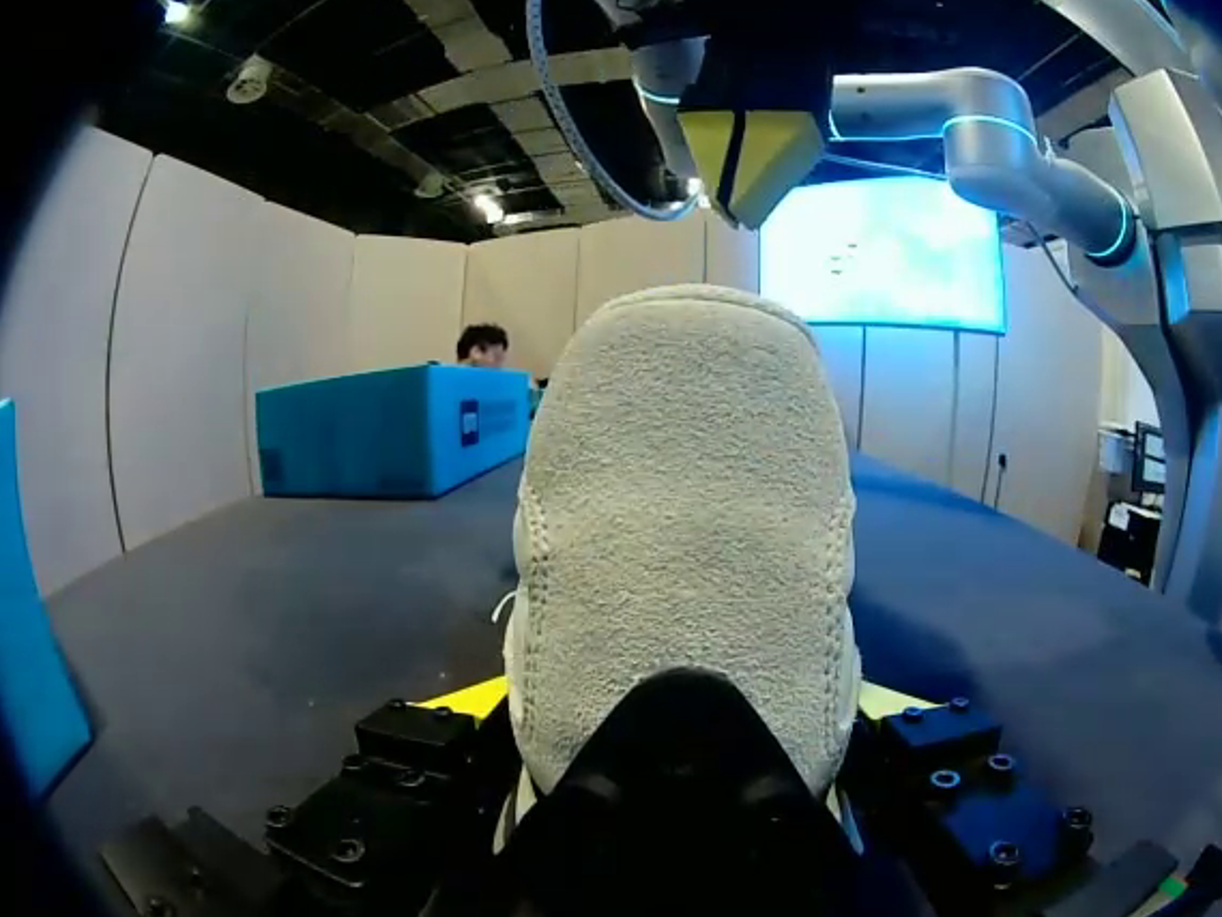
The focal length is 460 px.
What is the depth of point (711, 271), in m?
2.09
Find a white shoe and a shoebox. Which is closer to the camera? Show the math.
White shoe: at (681, 527), depth ~ 9.0 cm
Shoebox: at (406, 432), depth ~ 40.7 cm
Compare the depths: 9.0 < 40.7
Closer: white shoe
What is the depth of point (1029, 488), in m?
2.02
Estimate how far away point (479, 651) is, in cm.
17.9
